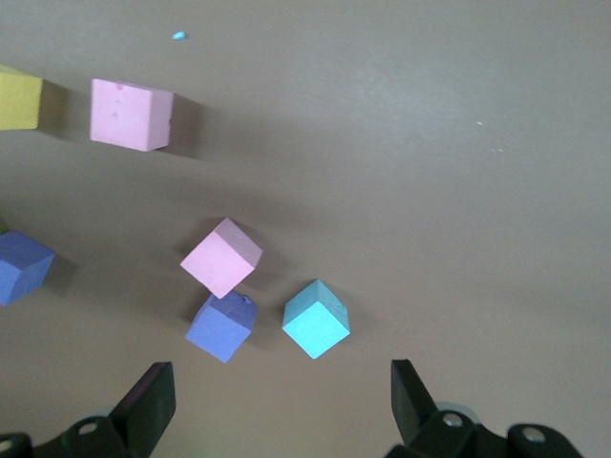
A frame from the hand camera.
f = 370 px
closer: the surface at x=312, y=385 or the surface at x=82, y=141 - The surface at x=82, y=141
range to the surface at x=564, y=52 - 39 cm
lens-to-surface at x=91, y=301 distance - 51 cm
